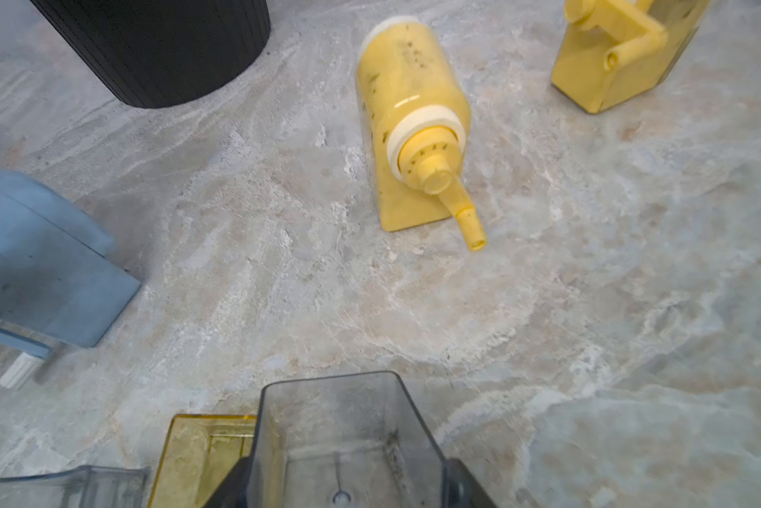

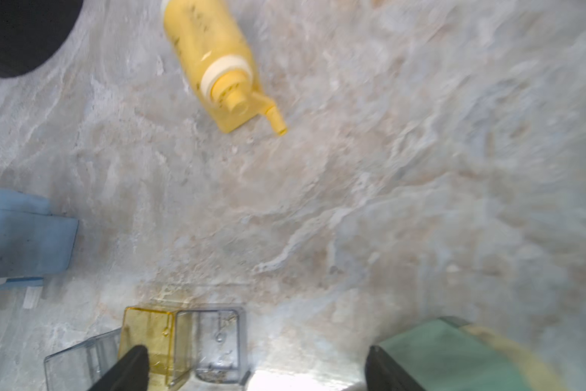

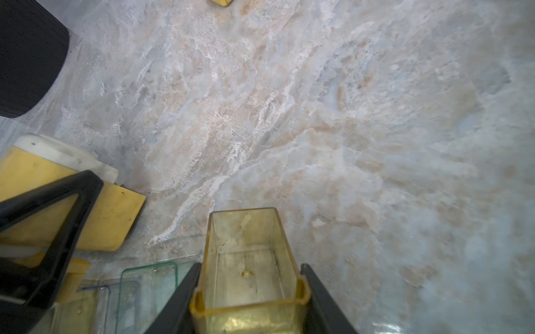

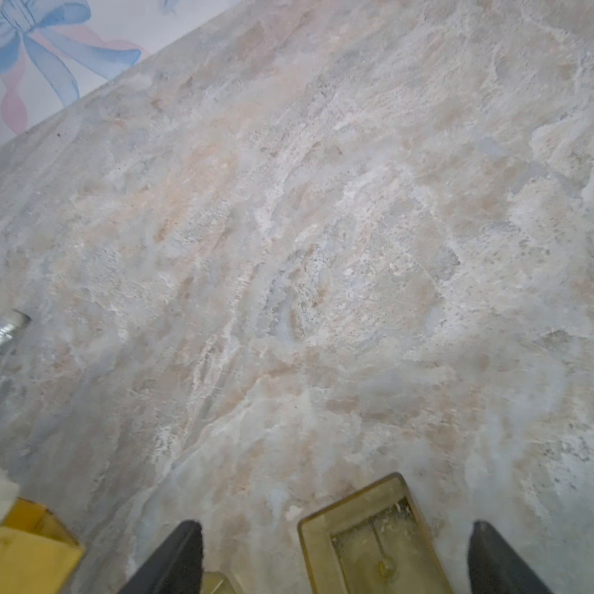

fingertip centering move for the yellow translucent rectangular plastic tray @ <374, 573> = 0.013 metres right, then 0.066 metres down
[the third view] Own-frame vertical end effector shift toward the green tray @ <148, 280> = down
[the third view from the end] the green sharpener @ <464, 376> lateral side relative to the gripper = right
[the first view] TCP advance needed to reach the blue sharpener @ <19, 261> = 0.084 metres
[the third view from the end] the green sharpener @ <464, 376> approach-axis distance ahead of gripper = 0.010 metres
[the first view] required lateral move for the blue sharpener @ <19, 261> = left
